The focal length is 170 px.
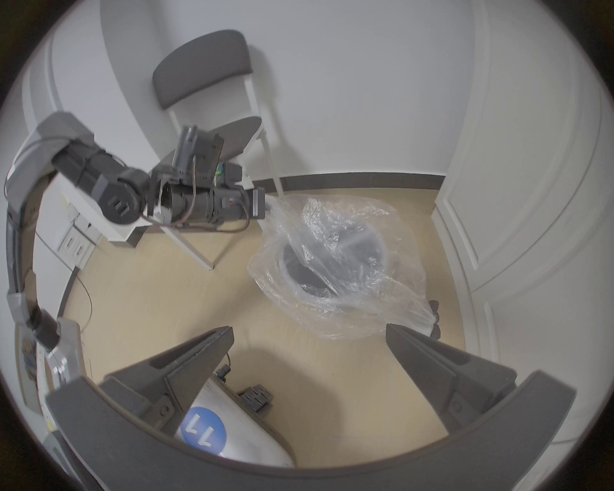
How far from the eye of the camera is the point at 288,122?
1.933 ft

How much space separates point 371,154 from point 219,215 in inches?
28.07

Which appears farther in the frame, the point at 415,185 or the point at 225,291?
the point at 415,185

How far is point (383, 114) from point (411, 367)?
0.766 m

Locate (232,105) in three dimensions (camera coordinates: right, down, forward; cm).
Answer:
(-29.9, -56.6, 50.4)

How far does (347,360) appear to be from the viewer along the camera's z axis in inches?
15.89

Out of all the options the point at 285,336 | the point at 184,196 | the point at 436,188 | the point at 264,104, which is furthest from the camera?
the point at 436,188

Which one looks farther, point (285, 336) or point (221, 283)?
point (221, 283)

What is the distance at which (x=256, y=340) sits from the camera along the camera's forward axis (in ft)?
1.540

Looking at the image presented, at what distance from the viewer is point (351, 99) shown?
483 mm

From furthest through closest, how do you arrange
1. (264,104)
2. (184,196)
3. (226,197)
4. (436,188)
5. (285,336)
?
(436,188)
(264,104)
(285,336)
(226,197)
(184,196)

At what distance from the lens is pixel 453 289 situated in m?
0.452

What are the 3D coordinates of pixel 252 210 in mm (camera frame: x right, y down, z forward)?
(-84, -54, 246)

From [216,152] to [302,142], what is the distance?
59.9 centimetres

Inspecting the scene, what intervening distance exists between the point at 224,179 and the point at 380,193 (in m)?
0.756

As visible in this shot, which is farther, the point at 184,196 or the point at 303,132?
the point at 303,132

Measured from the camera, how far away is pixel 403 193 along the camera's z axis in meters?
0.749

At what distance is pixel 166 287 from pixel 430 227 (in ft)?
4.106

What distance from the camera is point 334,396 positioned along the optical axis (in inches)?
13.70

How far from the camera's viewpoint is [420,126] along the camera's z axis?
50.4 cm

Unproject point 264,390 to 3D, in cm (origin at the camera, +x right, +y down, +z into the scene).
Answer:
(-10.9, 37.0, 33.2)

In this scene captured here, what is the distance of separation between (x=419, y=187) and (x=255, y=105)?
842 millimetres

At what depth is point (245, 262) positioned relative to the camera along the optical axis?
0.652 meters
